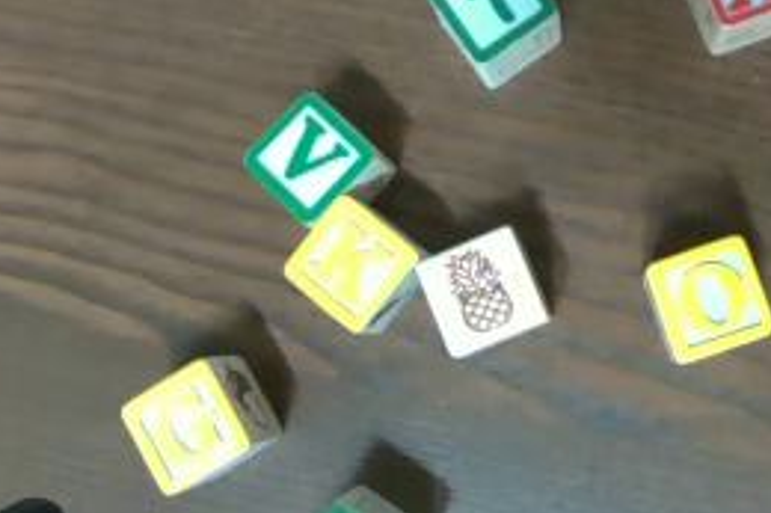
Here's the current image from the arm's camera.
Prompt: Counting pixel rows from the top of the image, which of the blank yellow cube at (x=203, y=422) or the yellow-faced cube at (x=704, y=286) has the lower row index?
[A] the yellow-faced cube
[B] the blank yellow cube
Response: A

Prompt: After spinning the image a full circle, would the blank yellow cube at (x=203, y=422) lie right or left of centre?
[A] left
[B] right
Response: A

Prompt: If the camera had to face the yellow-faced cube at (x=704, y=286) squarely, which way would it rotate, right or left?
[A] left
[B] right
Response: B

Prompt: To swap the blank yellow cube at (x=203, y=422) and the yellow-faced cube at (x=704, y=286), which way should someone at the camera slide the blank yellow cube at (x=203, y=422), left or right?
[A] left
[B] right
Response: B

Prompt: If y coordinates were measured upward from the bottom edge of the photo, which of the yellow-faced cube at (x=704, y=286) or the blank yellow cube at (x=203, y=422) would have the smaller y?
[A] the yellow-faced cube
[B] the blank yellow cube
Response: B

